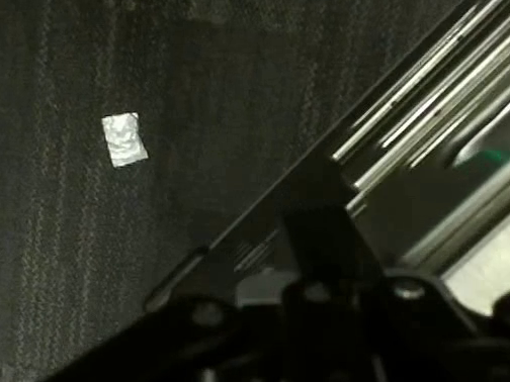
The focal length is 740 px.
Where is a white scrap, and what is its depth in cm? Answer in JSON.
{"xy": [124, 141], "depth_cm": 99.0}
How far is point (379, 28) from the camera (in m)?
0.933
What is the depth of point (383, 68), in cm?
94.2
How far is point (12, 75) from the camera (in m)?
0.979
